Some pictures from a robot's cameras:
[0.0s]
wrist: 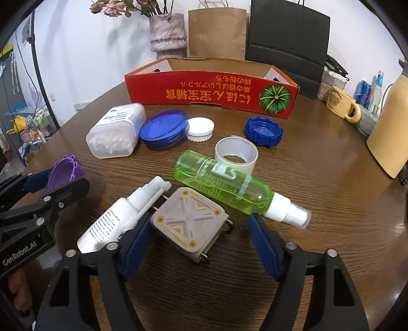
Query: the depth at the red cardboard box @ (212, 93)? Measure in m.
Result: Around 0.248 metres
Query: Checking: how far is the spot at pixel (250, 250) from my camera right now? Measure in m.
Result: Around 0.111 metres
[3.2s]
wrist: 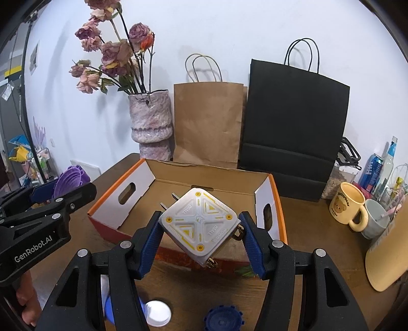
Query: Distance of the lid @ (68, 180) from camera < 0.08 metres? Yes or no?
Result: No
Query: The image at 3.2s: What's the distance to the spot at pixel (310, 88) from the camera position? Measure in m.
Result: Around 0.238 metres
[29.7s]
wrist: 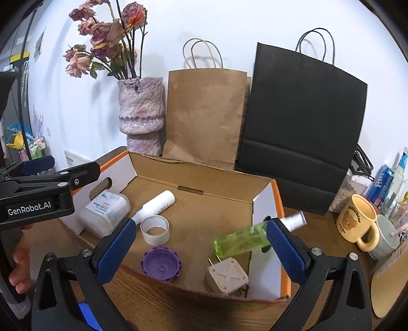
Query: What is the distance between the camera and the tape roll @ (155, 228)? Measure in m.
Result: Around 0.241 metres
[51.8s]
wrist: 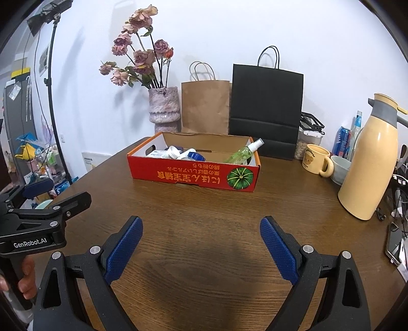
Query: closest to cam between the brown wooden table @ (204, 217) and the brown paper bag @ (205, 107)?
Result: The brown wooden table
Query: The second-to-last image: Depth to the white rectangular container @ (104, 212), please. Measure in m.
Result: Around 0.201 metres
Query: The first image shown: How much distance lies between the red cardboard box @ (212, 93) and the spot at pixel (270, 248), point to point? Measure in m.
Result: Around 0.251 metres
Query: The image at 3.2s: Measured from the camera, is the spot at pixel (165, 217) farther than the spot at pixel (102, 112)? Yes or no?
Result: No
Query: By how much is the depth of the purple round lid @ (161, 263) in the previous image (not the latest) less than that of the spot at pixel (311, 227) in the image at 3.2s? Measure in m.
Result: 0.097 metres
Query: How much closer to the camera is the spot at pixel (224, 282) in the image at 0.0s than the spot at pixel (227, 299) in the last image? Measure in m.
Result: 0.054 metres
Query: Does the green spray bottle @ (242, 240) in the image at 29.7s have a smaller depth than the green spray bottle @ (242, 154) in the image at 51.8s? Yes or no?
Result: Yes
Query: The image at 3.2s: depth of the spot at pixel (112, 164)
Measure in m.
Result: Around 0.716 metres
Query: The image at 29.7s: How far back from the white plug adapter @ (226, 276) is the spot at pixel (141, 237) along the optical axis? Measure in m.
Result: Around 0.069 metres
